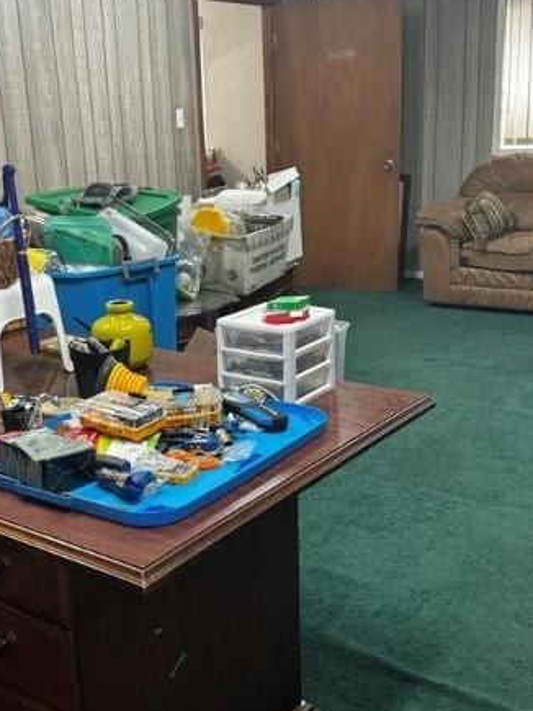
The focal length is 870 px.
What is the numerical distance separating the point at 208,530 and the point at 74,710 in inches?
16.0

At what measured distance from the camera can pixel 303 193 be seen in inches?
268

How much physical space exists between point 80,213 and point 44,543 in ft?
9.90

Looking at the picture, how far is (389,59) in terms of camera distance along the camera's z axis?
6235 mm

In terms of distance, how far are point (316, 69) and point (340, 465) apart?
18.1 ft

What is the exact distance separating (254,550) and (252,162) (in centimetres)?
574

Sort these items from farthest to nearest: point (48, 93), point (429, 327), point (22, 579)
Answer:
point (429, 327) > point (48, 93) > point (22, 579)

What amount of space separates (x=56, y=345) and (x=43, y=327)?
19cm

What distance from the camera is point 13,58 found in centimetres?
438

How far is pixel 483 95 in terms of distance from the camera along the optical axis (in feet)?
21.0

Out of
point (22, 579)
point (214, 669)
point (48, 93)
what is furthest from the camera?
point (48, 93)

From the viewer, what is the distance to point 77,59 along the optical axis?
4747mm

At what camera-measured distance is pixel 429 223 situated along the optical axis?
5891mm

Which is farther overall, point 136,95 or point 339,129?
point 339,129

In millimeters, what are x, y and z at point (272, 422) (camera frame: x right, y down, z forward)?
(9, 114, 1471)

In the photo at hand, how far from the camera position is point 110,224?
3869 millimetres

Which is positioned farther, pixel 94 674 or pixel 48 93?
pixel 48 93

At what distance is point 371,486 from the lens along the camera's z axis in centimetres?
321

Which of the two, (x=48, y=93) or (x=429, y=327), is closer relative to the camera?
(x=48, y=93)

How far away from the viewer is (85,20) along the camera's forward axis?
15.6 feet

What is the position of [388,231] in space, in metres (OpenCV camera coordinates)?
(0.90, -0.92, 6.49)

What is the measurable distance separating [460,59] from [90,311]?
4867 mm

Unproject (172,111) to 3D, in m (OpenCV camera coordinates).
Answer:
(-0.60, -1.55, 5.49)
